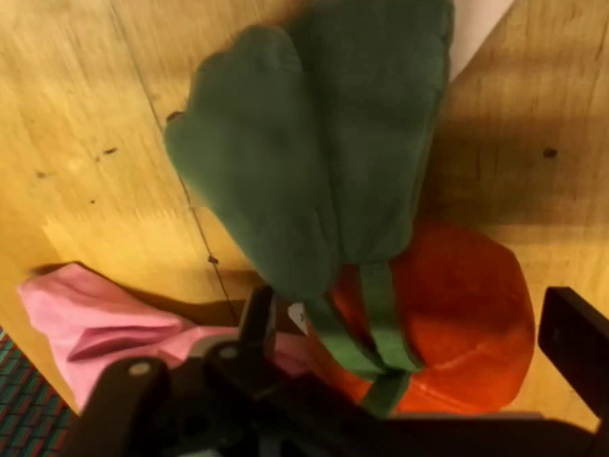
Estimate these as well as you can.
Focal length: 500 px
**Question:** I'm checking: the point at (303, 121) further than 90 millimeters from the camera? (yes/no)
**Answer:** yes

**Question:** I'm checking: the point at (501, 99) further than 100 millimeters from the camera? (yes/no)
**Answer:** yes

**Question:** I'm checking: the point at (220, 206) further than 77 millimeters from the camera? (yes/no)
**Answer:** yes

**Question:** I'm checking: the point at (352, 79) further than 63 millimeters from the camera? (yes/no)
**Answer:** yes

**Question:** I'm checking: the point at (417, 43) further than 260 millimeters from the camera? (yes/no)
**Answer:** no

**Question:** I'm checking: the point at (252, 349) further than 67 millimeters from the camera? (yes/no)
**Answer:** yes

